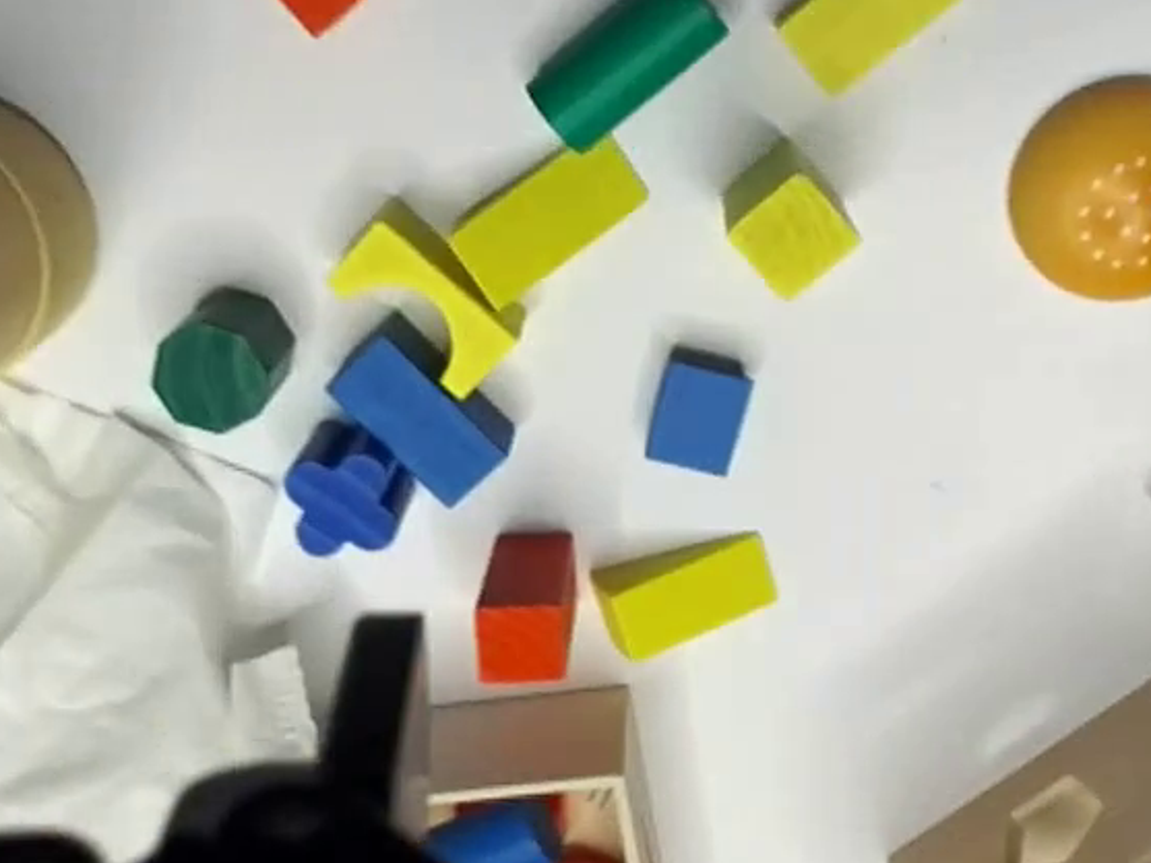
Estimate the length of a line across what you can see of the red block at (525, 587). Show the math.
Actual size: about 5.5 cm
Edges: (525, 533), (525, 682)
Size in pixels = 682 - 533 = 149 px
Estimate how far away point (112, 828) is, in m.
0.531
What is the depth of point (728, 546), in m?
0.545
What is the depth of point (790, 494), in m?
0.541
